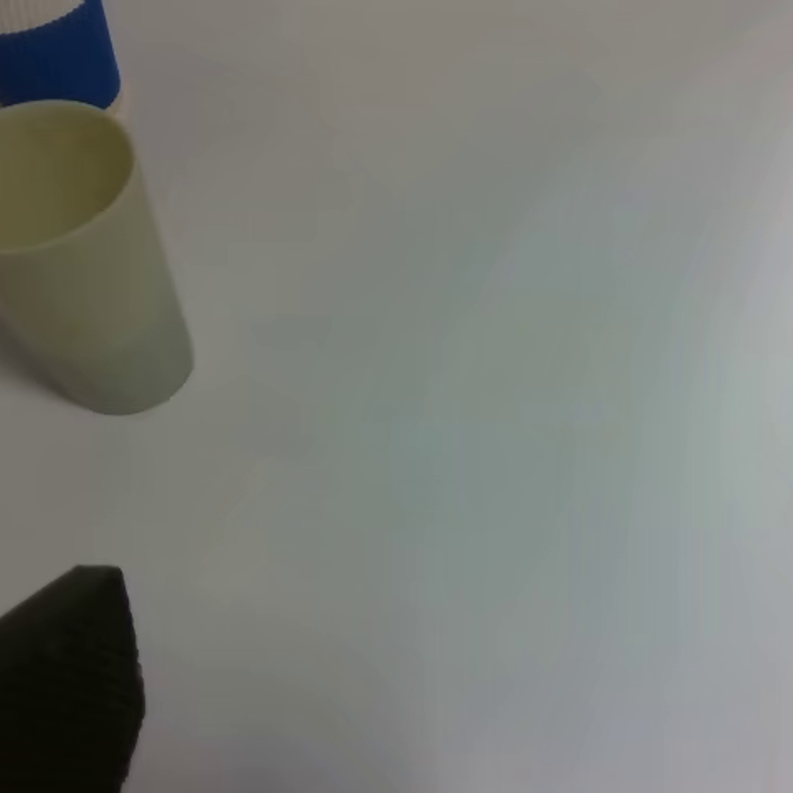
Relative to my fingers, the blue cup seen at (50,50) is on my left.
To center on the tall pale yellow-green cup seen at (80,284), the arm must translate left.
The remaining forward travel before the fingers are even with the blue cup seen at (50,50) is 14.5 inches.
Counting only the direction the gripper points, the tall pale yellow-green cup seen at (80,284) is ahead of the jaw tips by 8.7 inches.
